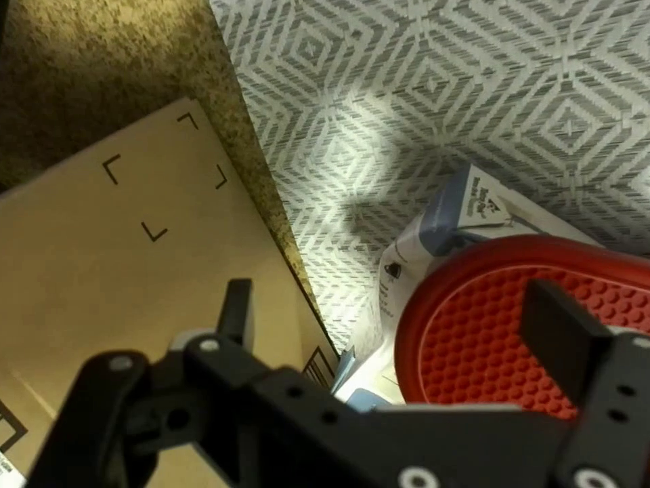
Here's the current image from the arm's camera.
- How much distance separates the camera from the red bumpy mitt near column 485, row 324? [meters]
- 0.225 m
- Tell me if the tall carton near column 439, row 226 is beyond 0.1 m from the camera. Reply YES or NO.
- YES
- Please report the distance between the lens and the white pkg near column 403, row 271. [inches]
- 11.1 in
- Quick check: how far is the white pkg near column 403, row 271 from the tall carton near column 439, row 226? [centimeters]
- 4.5 cm
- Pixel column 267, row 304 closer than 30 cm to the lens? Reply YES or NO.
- NO
